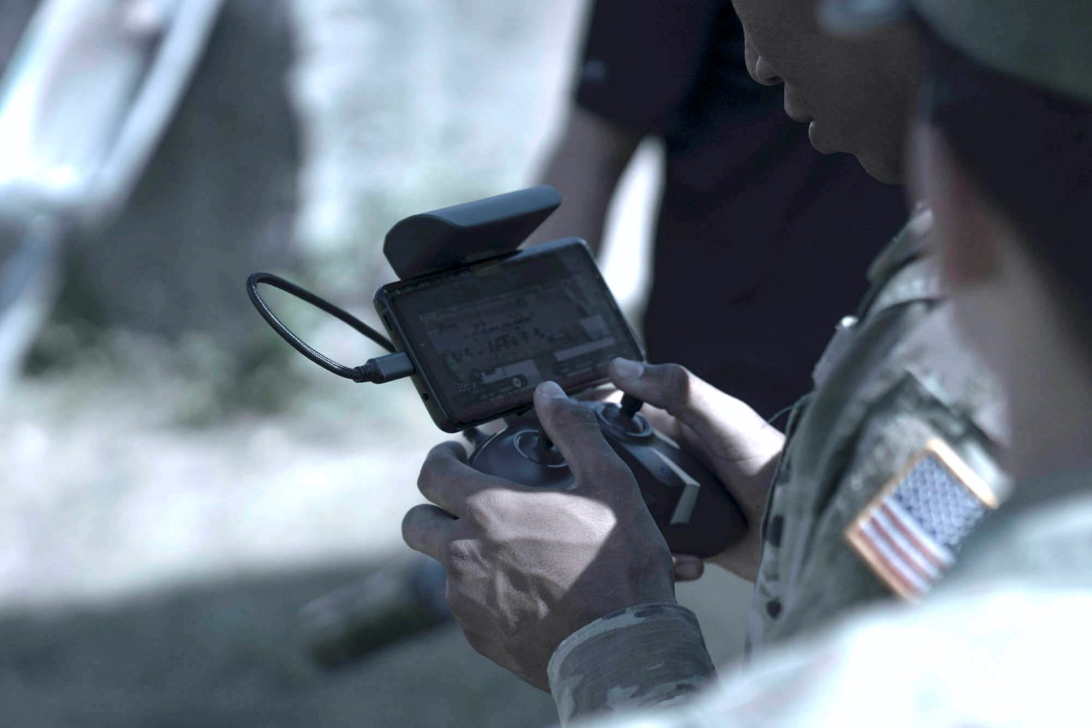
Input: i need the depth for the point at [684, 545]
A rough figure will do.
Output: 128 cm
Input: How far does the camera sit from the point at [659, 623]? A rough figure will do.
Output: 107 cm
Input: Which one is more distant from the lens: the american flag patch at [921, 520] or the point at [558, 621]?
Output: the point at [558, 621]
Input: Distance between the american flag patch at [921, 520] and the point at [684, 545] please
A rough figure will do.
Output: 41 cm
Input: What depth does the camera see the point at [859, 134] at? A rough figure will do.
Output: 107 cm
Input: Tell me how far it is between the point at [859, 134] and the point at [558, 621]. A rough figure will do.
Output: 35 cm
